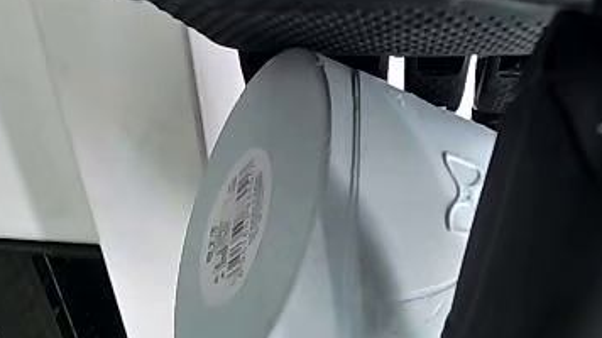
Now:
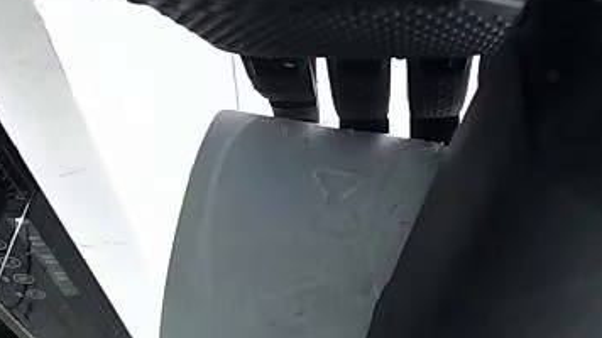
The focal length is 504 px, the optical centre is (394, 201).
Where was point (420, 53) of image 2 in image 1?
on the gripper
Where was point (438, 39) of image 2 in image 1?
on the gripper
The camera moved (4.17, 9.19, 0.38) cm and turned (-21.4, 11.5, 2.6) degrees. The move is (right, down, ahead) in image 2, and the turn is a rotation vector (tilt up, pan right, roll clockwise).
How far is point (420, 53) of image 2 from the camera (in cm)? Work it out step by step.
Same point in image 1: it moves with the camera, so can't triangulate
Estimated depth ≈ 8.5 cm
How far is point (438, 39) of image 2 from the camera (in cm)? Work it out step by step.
Same point in image 1: it moves with the camera, so can't triangulate
Estimated depth ≈ 8.1 cm
